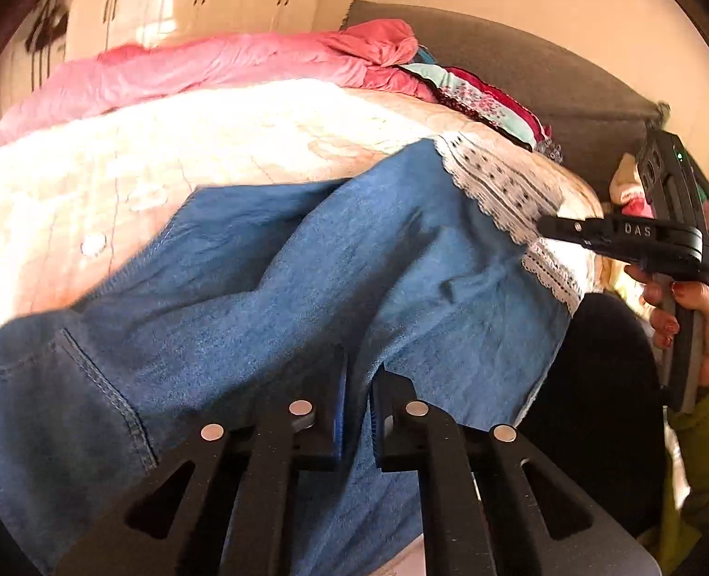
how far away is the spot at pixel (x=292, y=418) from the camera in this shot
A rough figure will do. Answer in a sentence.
The scene depth at the spot at pixel (x=292, y=418) is 70 mm.

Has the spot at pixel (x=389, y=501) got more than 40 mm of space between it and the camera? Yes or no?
Yes.

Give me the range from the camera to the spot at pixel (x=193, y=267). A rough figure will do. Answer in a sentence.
In camera coordinates, the spot at pixel (x=193, y=267) has a depth of 143 mm.

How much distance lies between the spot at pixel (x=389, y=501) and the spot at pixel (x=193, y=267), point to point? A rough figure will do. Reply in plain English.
Straight-line distance, the spot at pixel (x=389, y=501) to the spot at pixel (x=193, y=267): 154 mm.

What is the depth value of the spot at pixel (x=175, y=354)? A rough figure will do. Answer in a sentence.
From the viewpoint of this photo, the spot at pixel (x=175, y=354) is 102 mm away.

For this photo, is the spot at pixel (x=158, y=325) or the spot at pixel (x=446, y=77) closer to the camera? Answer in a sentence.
Comparing how far the spot at pixel (x=158, y=325) and the spot at pixel (x=446, y=77) are from the camera, the nearer is the spot at pixel (x=158, y=325).

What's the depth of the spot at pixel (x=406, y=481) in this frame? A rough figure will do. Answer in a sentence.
The camera sees the spot at pixel (x=406, y=481) at a depth of 98 mm.

